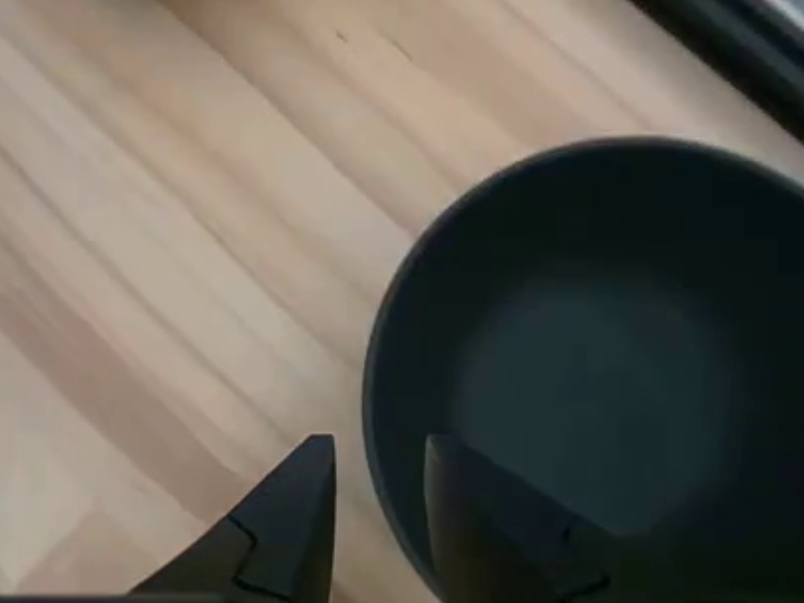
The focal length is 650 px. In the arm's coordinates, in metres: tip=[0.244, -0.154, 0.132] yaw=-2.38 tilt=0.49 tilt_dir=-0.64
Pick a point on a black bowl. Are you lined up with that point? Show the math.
Black bowl: at (651, 365)
Where the gripper would land: (390, 447)
Gap right in the image ≈ 0.096 m
Gap up in the image ≈ 0.028 m
Image right, in the arm's axes = (cos(yaw), sin(yaw)) = (cos(-2.38), sin(-2.38)) = (-0.724, -0.690)
Image up, in the arm's axes = (-sin(yaw), cos(yaw)) = (0.690, -0.724)
Move = gap right × image right + gap up × image up = 0.096 × (-0.724, -0.690) + 0.028 × (0.690, -0.724) = (-0.050, -0.087) m
Target = tip + move = (0.244, -0.154) + (-0.050, -0.087) = (0.194, -0.241) m
Distance to move = √((-0.050)² + (-0.087)²) = 0.100 m
Lined up (within 0.02 m)? 0.100 ≥ 0.02, so no
